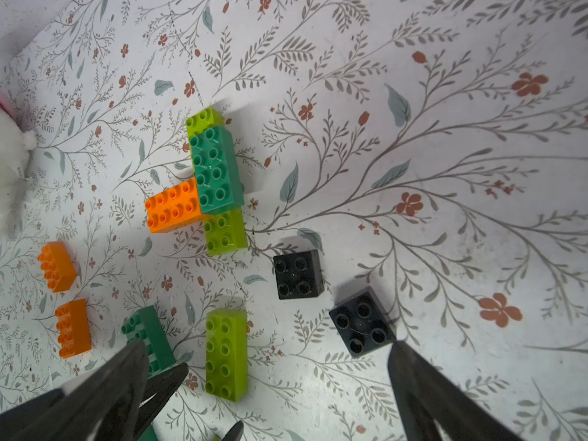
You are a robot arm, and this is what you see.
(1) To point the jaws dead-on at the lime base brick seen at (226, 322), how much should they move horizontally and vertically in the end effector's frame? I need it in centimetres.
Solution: You'd move 3.9 cm left and 8.5 cm down.
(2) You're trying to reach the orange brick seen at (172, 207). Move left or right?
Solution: Left for the orange brick seen at (172, 207).
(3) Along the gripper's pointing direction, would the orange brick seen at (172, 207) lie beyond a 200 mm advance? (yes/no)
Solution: no
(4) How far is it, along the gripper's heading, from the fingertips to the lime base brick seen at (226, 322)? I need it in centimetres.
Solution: I'd say 9.0 cm.
